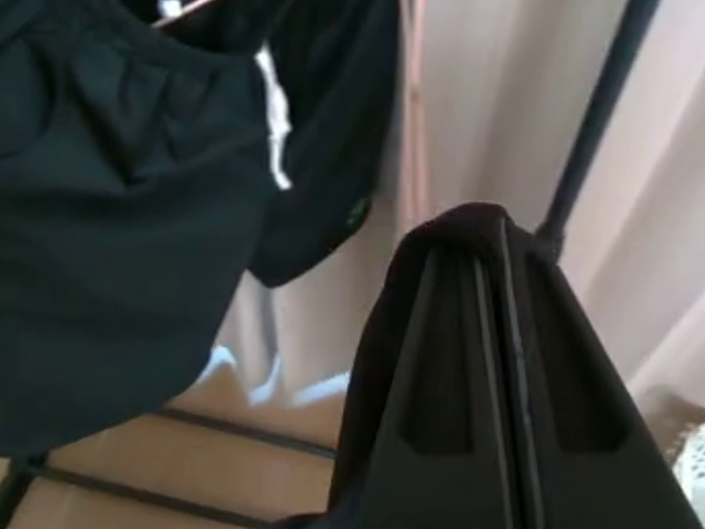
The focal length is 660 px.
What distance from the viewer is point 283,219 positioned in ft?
2.370

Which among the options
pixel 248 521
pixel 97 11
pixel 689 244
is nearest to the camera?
pixel 97 11

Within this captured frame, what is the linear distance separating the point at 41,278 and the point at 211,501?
2.888 ft

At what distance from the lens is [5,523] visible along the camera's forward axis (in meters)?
1.240

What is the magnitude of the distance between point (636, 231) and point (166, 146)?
0.627 meters

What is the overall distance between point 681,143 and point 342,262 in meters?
0.544

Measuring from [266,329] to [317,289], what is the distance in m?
0.159

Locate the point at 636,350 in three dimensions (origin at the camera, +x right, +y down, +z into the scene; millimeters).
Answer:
(432, 130, 967)

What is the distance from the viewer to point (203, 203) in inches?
23.20

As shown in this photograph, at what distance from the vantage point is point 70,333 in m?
0.572

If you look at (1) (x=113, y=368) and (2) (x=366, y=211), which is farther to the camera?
(2) (x=366, y=211)

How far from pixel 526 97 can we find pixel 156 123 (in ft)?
1.402

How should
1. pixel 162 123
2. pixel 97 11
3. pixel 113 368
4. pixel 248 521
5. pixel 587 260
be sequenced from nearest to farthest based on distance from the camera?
pixel 97 11
pixel 162 123
pixel 113 368
pixel 587 260
pixel 248 521

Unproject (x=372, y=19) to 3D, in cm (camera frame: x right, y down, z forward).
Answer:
(2.1, -23.3, 63.9)

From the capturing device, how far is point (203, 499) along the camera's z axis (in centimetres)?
127.9

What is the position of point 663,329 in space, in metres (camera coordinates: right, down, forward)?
(0.443, 0.093, 0.902)

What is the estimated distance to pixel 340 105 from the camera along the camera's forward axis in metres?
0.679

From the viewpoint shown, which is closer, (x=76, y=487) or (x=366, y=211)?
(x=366, y=211)

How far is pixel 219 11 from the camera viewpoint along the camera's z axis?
0.528m

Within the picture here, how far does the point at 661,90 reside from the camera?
68.9 cm

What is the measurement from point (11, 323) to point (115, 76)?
21.0cm

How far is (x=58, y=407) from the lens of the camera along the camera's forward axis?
61.9 centimetres
